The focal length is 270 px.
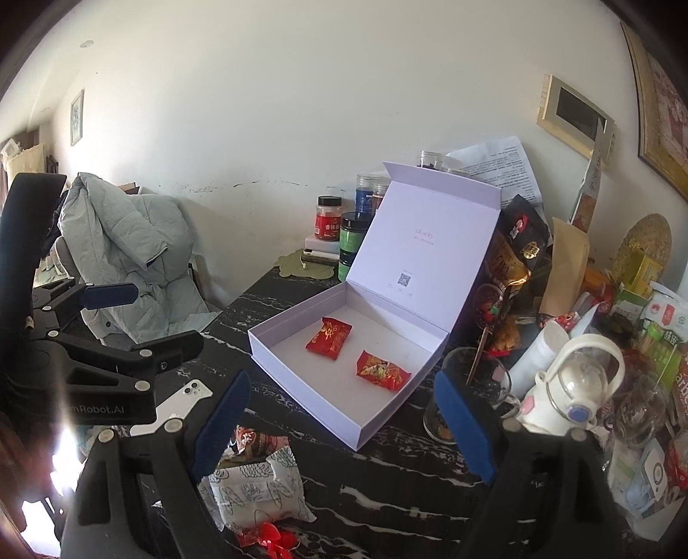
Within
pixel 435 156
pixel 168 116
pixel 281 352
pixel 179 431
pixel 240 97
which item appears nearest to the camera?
pixel 179 431

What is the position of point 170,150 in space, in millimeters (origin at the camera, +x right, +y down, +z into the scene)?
(-641, -550, 720)

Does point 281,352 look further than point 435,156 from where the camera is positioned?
No

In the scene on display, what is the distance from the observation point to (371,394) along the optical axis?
1.178 feet

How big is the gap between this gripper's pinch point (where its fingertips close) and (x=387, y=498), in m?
0.222

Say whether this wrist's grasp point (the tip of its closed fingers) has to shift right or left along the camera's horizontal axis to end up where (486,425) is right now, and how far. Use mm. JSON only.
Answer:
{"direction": "right", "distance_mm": 46}

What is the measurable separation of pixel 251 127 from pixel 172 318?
678 millimetres

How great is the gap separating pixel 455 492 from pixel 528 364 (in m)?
0.202

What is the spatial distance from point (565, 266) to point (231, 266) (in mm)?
974

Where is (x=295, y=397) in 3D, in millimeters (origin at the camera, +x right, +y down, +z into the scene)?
(-64, 139, 346)

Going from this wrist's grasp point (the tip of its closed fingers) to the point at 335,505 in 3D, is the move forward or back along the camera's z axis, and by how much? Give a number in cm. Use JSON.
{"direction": "forward", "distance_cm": 9.6}

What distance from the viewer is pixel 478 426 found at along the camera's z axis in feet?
0.231

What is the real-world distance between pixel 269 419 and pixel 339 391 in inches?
4.17

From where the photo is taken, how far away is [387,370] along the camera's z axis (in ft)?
1.190

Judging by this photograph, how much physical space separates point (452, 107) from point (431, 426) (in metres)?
0.618

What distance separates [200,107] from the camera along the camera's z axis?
0.605 metres

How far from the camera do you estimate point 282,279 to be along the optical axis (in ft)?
2.035

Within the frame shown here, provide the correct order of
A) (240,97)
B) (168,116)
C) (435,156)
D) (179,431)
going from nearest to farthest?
(179,431), (435,156), (240,97), (168,116)

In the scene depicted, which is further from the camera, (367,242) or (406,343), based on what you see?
(367,242)

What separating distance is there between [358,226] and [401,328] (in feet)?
0.736

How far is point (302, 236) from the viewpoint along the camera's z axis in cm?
74.1

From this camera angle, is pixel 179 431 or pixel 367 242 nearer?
pixel 179 431

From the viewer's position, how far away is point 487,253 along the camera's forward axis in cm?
37.8

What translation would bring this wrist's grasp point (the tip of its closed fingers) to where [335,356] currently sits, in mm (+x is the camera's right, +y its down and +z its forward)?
(-11, 57, 283)

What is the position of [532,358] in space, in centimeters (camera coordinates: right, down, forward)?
(26.6, 8.5, 29.2)

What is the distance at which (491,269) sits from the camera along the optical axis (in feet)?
1.364

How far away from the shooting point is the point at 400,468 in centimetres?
26.5
